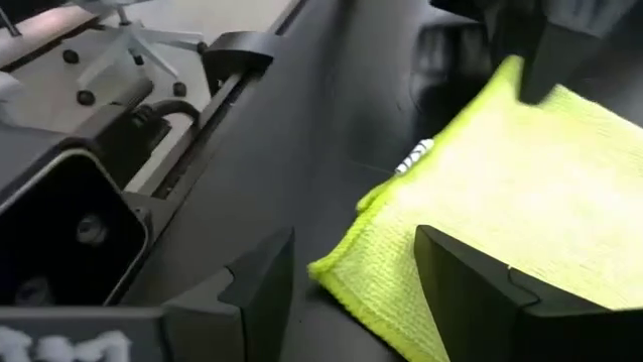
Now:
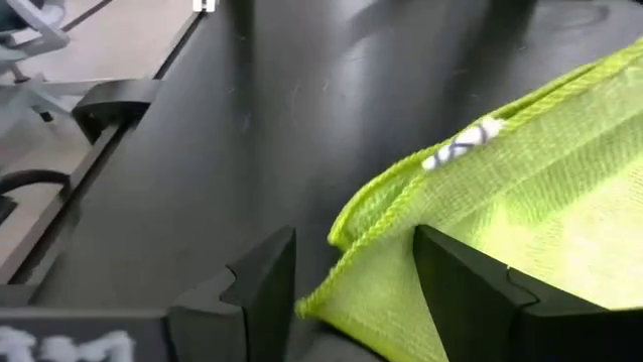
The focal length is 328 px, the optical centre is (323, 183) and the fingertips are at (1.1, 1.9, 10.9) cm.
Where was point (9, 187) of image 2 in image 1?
[166, 111]
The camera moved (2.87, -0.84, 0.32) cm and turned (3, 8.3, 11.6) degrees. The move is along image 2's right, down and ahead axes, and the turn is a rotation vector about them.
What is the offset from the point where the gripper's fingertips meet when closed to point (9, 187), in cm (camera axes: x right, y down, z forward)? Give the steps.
In image 1: (166, 111)
Lens distortion: small
Corrected for the turn = (166, 111) rotated by (-3, -8.3, -11.6) degrees = (94, 164)
Shift in x = 94 - 9 = 85 px
Pixels from centre = 94 - 323 = -229 px
Depth = (focal length * move right - pixels from centre * move ahead) / shift = (328 * 2.87 - (-229) * 0.32) / 85 = (941.36 - (-73.28)) / 85 = 1014.64 / 85 = 11.9 cm
Right of the camera = (x - centre x) * depth / focal length = (9 - 323) * 11.9 / 328 = -11.4 cm
Down from the camera = (y - centre y) * depth / focal length = (187 - 183) * 11.9 / 328 = 0.1 cm
Offset = (right, down, depth) - fingertips = (-11.4, 0.1, 11.9) - (1.1, 1.9, 10.9) = (-12.5, -1.8, 1.0) cm
If I closed now, would that point be between the fingertips? no
